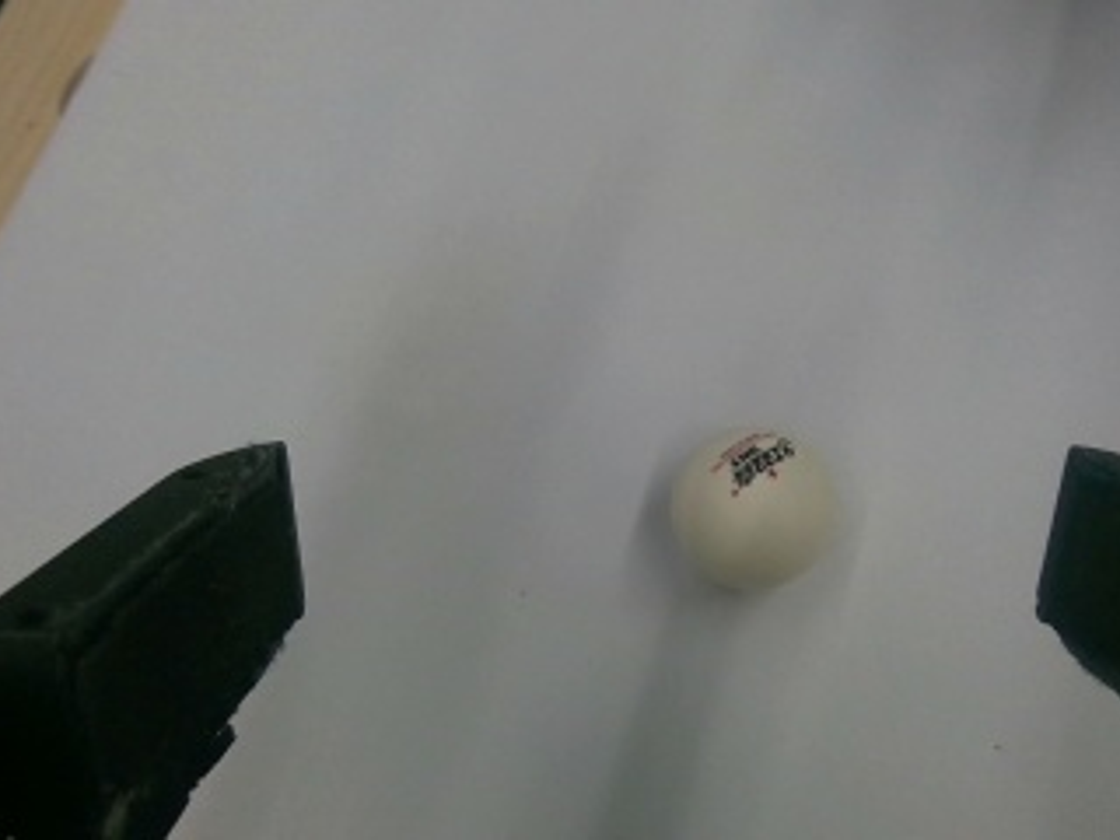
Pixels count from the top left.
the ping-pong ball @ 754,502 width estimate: 3.9 centimeters
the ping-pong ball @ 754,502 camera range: 17.4 centimeters
